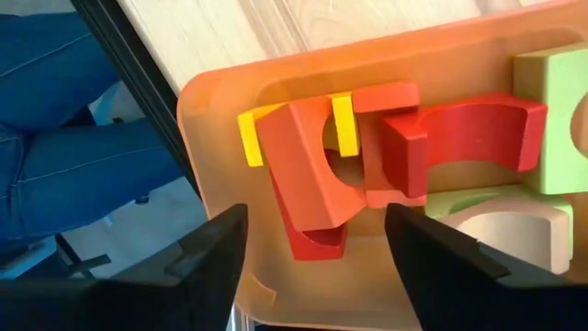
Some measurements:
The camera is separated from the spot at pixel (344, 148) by 14.3 centimetres.
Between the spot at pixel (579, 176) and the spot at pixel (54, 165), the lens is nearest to the spot at pixel (579, 176).
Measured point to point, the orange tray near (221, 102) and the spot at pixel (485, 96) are 12.8 centimetres apart.
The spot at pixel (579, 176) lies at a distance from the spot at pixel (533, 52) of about 5.6 centimetres.
